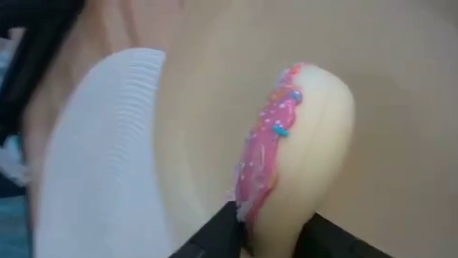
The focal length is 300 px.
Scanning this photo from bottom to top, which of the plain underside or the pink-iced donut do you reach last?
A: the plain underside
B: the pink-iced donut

B

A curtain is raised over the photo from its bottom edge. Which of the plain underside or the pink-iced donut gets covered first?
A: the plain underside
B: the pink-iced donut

A

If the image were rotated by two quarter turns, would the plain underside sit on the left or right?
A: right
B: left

B

